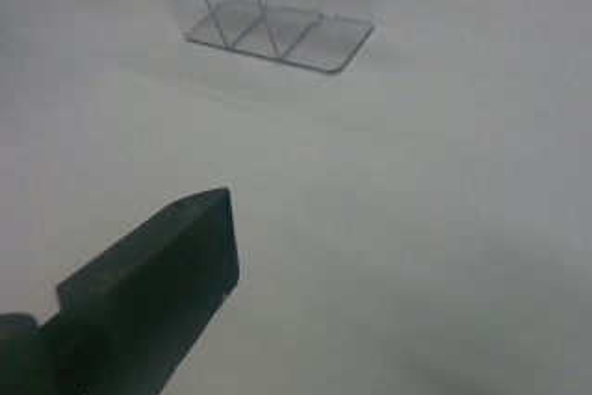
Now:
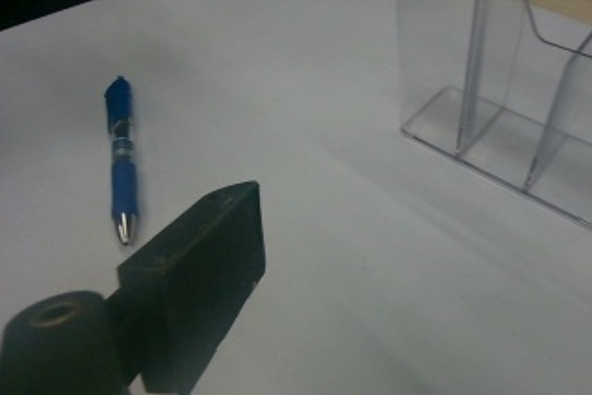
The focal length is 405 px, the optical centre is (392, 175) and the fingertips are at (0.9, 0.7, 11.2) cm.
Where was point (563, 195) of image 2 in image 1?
[311, 56]
